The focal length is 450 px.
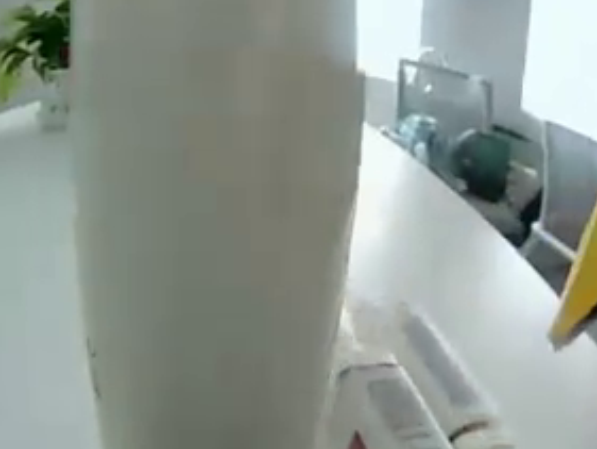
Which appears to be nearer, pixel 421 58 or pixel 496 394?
pixel 496 394

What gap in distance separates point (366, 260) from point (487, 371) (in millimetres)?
122

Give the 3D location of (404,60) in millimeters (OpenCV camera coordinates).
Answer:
(465, -713, 1796)

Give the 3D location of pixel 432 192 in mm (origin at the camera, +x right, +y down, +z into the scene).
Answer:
(161, -45, 530)

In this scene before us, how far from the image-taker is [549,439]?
0.170 meters

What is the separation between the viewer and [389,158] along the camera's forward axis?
67.9 cm

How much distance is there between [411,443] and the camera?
0.393ft

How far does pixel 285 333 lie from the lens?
0.042m

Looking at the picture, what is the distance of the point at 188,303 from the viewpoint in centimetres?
3.9

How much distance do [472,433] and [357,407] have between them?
0.133 feet

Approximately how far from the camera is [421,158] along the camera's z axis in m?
1.460

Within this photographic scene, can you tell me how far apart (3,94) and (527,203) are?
162.2cm

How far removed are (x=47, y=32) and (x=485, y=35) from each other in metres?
2.063

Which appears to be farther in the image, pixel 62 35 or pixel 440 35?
pixel 440 35

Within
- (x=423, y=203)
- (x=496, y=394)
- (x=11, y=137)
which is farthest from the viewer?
(x=11, y=137)

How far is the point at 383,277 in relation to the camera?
0.291 meters

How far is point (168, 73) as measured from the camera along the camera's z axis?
0.111 ft
